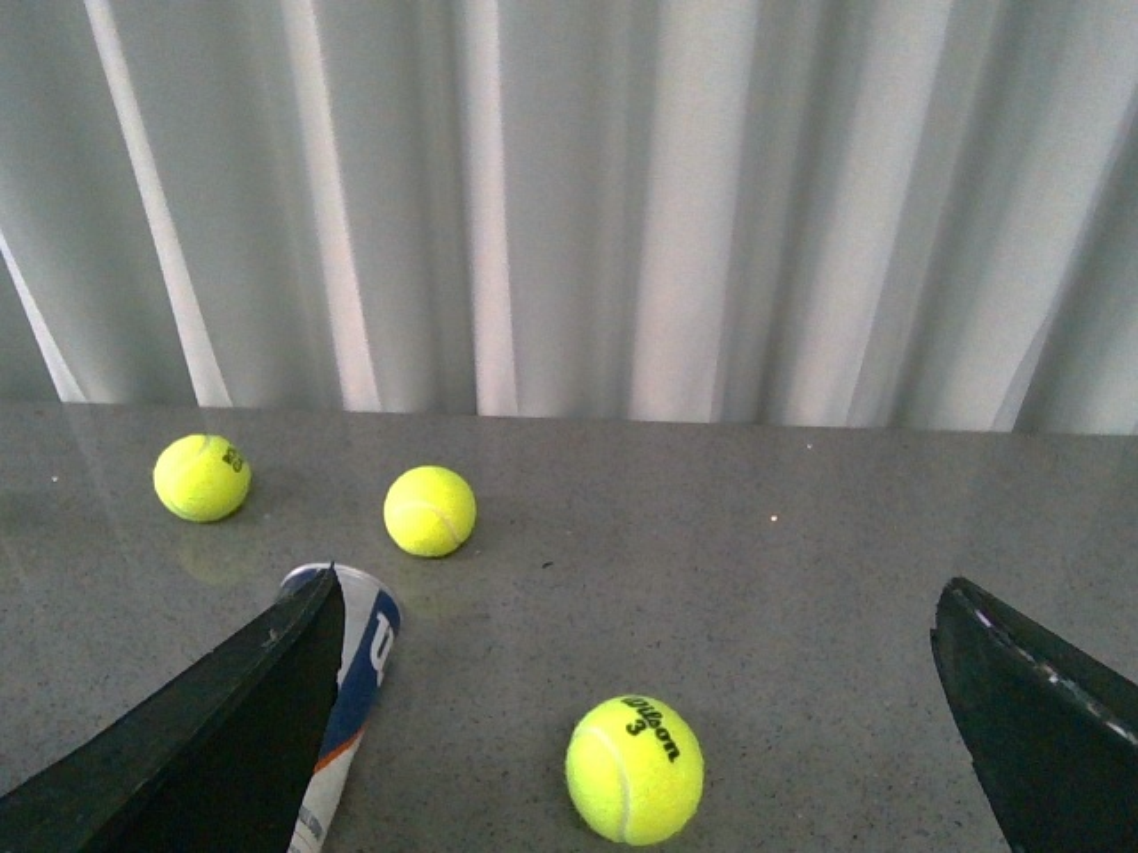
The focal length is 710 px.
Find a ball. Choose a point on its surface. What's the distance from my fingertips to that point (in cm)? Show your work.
Where the fingertips would meet: pixel (625, 594), depth ~ 10.0 cm
Ball: pixel (633, 768), depth ~ 32.5 cm
Forward = object depth - fingertip depth = 32.5 - 10.0 = 22.5 cm
Right of the fingertips ~ 2.2 cm
Down from the fingertips ~ 13.1 cm
Distance = sqrt(forward**2 + right**2 + down**2) = sqrt(22.5**2 + 2.2**2 + 13.1**2) = 26.1 cm
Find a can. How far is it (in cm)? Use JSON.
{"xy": [358, 667], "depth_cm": 39.6}
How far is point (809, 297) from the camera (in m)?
0.676
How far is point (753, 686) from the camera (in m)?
0.433
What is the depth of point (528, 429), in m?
0.707
